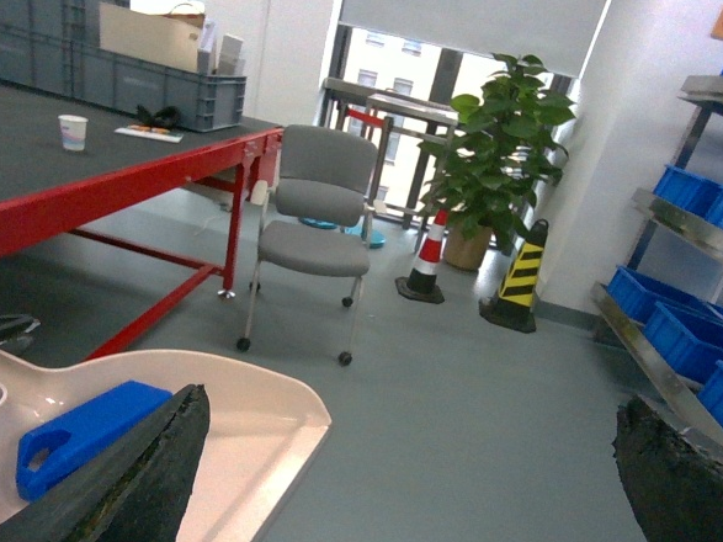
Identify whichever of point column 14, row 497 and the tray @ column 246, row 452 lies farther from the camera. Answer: The tray @ column 246, row 452
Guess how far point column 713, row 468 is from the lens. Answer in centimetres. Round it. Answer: 7 cm
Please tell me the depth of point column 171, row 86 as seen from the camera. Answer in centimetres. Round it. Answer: 192 cm
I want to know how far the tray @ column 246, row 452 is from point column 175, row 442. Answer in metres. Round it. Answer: 0.29 m
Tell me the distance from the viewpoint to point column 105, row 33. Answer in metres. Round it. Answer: 1.96 m
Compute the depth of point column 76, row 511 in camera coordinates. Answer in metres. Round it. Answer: 0.07 m
